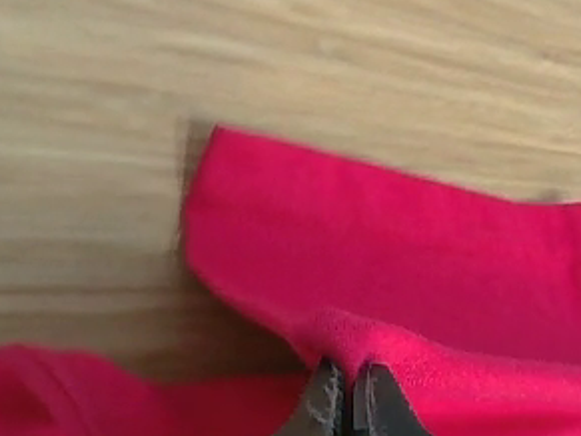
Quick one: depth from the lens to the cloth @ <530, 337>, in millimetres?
270 millimetres
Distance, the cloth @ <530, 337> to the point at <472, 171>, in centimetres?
6.2 centimetres
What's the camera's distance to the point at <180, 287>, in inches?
8.3 inches
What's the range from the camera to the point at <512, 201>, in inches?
11.0 inches
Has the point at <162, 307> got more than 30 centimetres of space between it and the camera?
no
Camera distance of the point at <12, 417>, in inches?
7.0 inches
